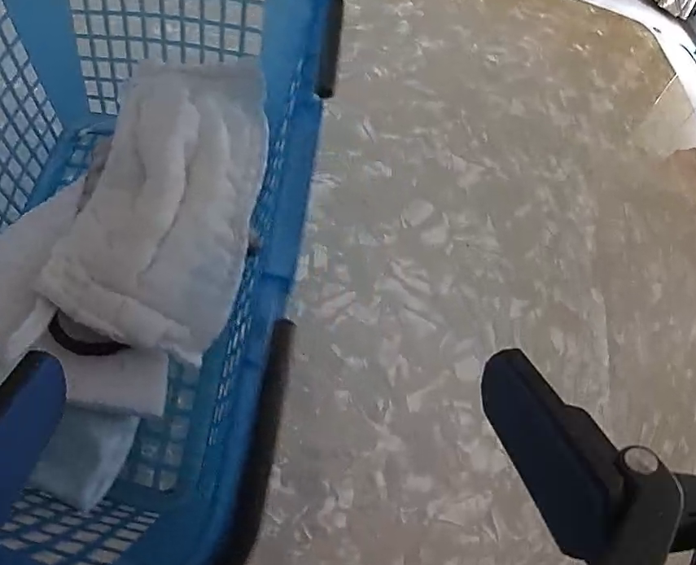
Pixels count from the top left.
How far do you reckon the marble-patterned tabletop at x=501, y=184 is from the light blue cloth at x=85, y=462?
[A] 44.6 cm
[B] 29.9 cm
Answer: [B]
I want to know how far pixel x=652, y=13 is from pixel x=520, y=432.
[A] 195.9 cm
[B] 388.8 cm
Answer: [A]
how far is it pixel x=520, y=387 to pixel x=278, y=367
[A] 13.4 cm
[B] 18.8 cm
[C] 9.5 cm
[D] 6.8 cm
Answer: [D]
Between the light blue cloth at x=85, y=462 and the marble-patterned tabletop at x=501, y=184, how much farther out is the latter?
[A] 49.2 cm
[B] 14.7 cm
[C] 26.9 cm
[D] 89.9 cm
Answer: [B]
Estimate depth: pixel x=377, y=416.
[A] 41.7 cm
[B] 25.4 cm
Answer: [B]
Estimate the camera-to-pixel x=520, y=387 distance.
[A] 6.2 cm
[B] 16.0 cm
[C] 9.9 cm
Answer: [C]
